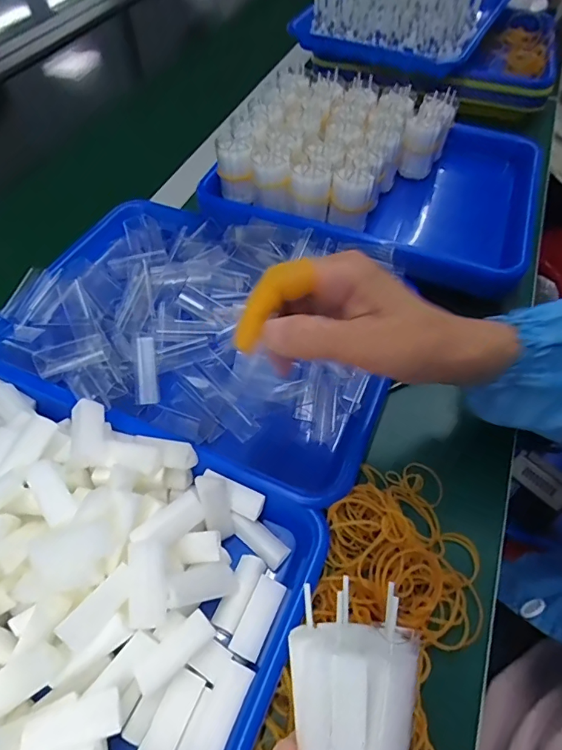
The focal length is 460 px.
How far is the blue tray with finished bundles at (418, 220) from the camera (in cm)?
50.4
